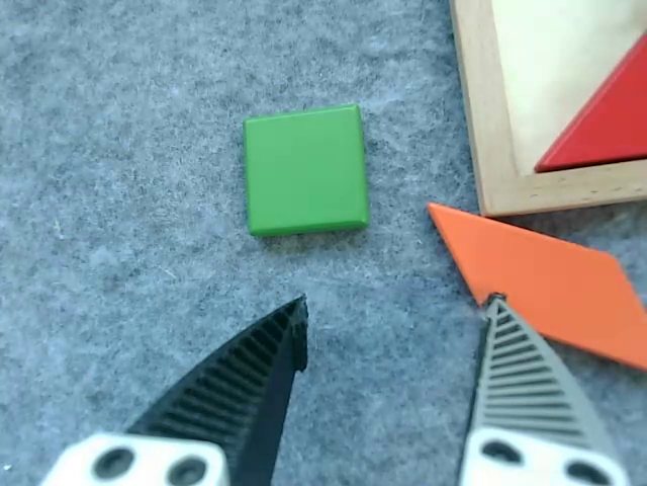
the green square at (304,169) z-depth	0.129 m.
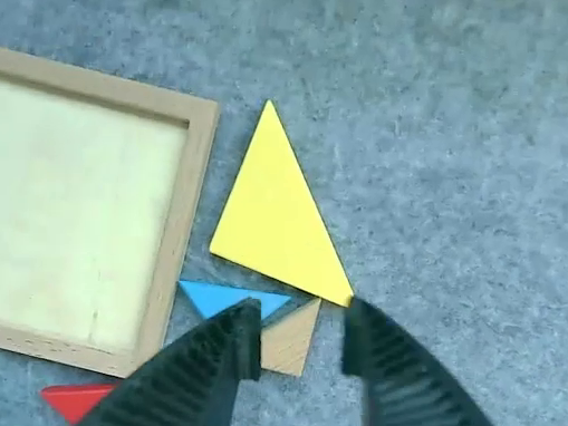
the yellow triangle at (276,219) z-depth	0.212 m.
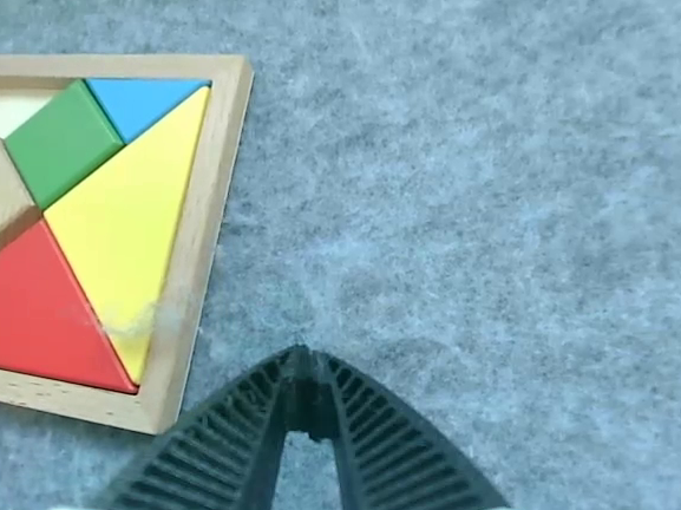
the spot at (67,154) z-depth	0.180 m.
